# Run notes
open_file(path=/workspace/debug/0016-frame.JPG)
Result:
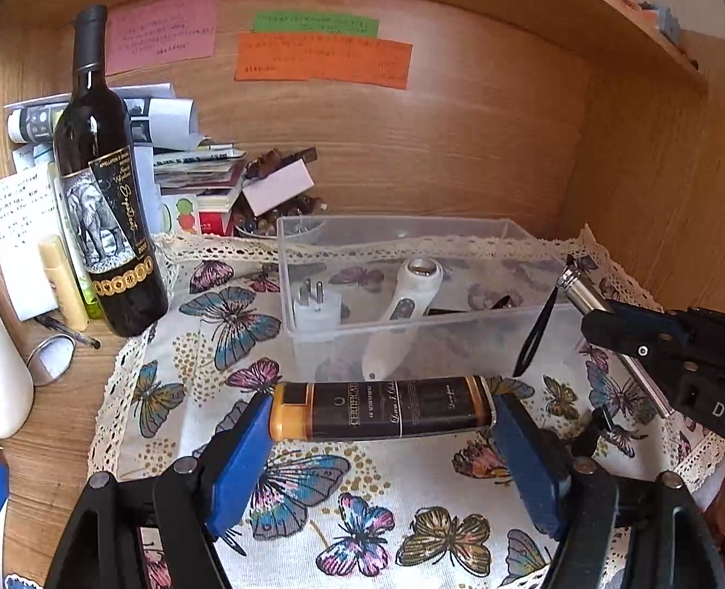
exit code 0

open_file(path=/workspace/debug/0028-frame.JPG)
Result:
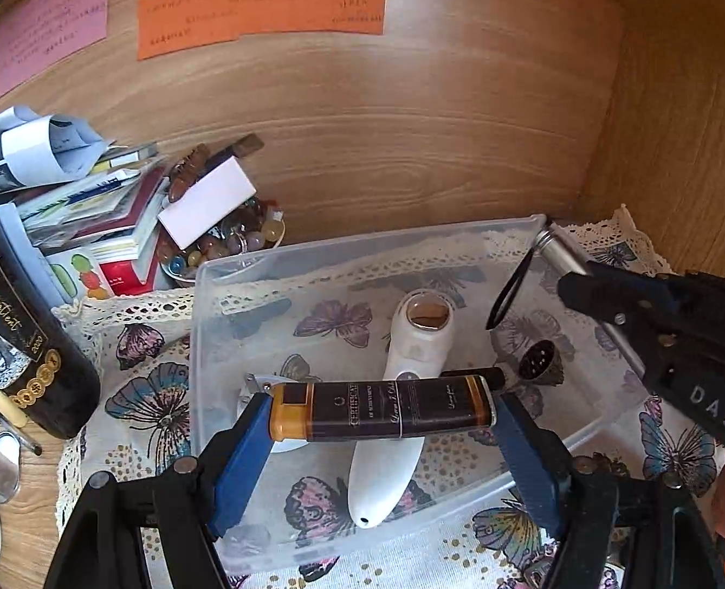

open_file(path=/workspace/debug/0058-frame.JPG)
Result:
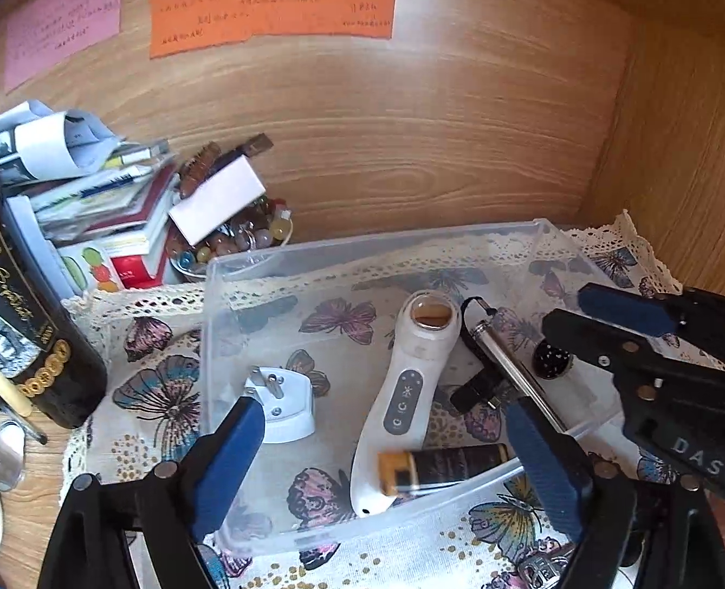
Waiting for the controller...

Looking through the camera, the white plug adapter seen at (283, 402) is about 16.7 cm away.
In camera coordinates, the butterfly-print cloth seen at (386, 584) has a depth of 11.8 cm.
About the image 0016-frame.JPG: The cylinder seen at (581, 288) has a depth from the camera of 15.1 cm.
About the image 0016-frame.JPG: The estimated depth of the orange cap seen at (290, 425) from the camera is 10.1 cm.
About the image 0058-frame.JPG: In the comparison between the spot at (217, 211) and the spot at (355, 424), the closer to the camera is the spot at (355, 424).
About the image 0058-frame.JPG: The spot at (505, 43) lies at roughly 24.1 cm from the camera.
